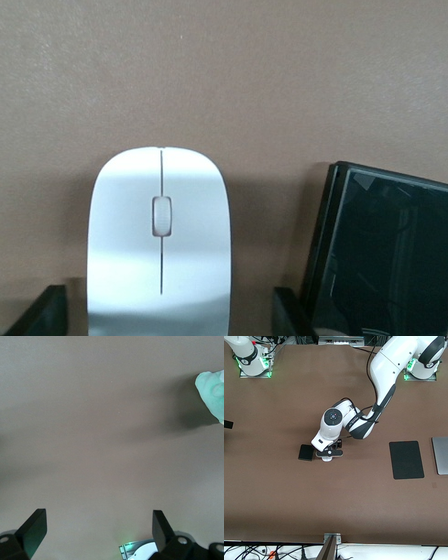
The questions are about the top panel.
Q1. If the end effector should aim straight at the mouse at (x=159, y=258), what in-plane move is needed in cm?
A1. 0.3 left; 2.5 up

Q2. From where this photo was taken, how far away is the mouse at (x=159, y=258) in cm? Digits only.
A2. 14.3

